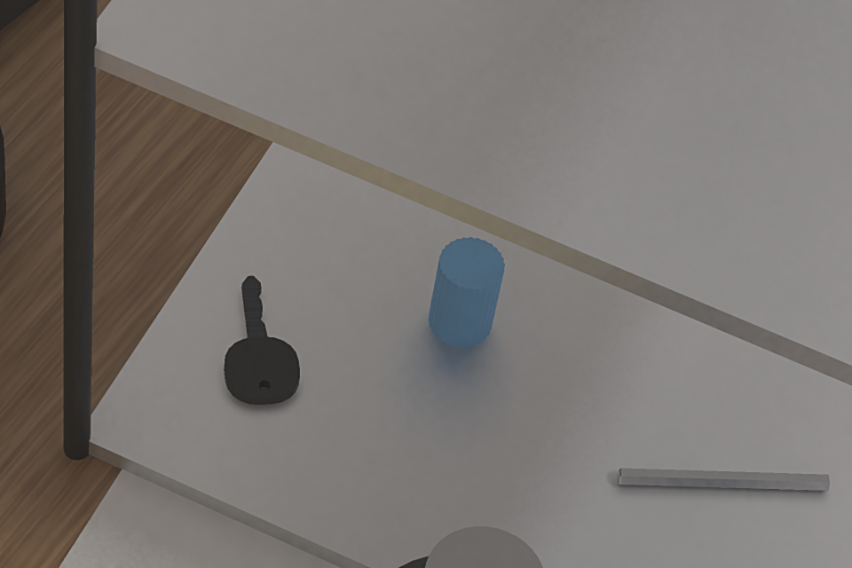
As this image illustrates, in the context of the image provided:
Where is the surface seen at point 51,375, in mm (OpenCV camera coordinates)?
(-117, 29, 806)

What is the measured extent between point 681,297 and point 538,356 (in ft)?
0.68

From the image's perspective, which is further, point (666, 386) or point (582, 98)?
point (666, 386)

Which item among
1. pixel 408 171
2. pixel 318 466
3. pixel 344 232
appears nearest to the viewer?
pixel 408 171

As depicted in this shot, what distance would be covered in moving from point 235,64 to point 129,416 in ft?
0.59

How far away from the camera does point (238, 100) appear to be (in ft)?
2.10

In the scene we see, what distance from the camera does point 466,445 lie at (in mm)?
798

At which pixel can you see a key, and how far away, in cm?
(260, 358), 80.5 cm

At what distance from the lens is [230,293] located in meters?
0.82

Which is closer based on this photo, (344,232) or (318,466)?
(318,466)

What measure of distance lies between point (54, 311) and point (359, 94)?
0.696ft

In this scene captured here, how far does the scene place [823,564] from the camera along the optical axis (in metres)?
0.79

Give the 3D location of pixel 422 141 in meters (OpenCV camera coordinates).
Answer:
(-0.001, -0.035, 0.637)

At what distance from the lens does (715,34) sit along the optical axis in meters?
0.67

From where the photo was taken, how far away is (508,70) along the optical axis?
655 mm

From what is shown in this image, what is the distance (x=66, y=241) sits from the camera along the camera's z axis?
705 mm

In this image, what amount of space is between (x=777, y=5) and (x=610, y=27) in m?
0.05

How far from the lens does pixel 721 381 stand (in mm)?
824
